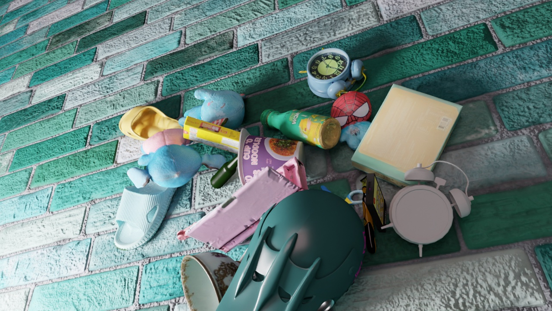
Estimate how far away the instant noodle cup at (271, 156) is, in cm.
84.0
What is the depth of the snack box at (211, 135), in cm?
91.2
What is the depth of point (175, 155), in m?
0.89
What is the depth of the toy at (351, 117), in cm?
84.6
